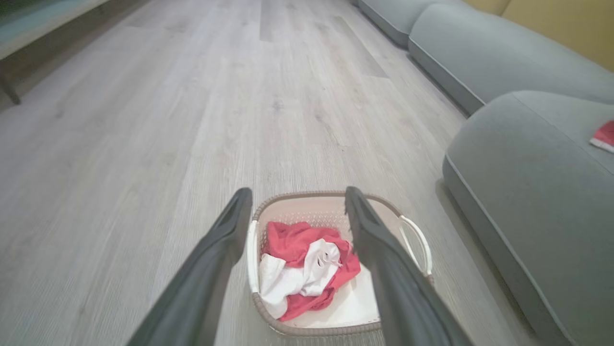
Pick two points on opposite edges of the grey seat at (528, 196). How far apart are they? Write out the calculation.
Physical span ≈ 51.1 cm
Endpoints: (528, 91), (528, 320)
Span in pixels = 320 − 91 = 229 px
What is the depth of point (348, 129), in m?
0.92
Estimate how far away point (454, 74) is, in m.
1.22
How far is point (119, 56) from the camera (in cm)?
104.1
